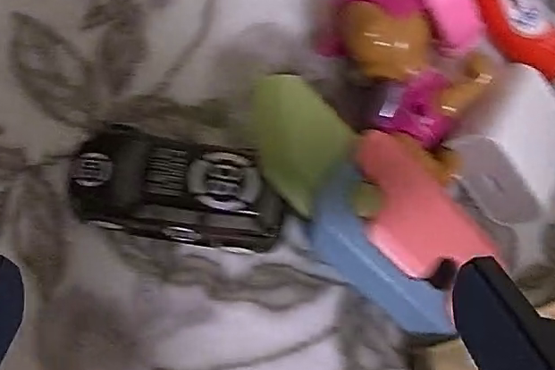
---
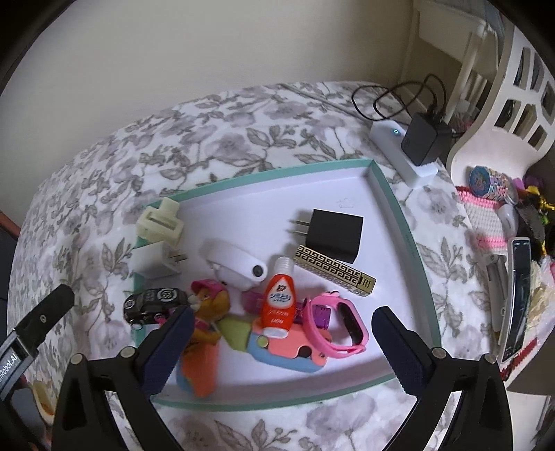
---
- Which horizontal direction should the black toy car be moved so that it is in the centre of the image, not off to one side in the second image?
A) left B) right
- B
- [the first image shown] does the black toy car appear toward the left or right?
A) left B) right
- A
